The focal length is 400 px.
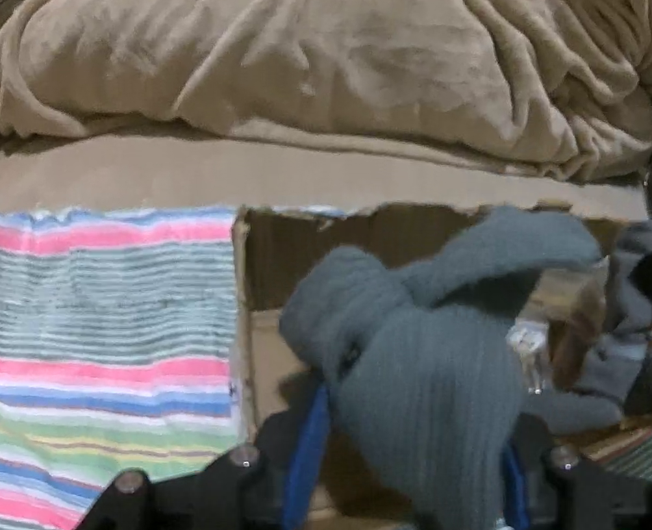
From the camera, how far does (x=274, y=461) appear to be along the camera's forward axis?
3.05 inches

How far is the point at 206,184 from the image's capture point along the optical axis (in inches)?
12.50

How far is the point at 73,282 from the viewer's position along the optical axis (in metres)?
0.204

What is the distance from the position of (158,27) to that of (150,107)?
79mm

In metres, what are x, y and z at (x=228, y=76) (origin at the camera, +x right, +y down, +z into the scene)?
(-0.091, -0.164, 0.317)

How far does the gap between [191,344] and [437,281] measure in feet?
0.454

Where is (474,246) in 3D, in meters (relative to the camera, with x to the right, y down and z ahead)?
(0.038, -0.005, 0.098)

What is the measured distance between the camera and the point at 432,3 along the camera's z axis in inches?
12.53

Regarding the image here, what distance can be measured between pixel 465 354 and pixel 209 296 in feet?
0.502

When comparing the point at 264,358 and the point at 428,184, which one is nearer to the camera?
the point at 264,358

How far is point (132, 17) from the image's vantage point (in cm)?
27.3

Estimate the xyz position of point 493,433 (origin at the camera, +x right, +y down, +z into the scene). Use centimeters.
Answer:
(3.6, 3.7, 7.7)

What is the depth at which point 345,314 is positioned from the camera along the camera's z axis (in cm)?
10.2

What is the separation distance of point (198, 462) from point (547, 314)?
0.195 metres

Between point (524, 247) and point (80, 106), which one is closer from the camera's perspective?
point (524, 247)

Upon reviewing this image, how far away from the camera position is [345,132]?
37.7cm

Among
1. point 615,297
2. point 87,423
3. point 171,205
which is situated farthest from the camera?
point 171,205

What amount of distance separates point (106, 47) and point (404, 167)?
1.026 ft

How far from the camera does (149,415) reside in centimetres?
17.5

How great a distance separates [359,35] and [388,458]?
342 millimetres

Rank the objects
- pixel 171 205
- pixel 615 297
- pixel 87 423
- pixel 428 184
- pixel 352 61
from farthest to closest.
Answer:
pixel 428 184 → pixel 352 61 → pixel 171 205 → pixel 87 423 → pixel 615 297

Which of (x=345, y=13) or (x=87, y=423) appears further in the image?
(x=345, y=13)

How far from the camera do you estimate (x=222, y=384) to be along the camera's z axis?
0.181m
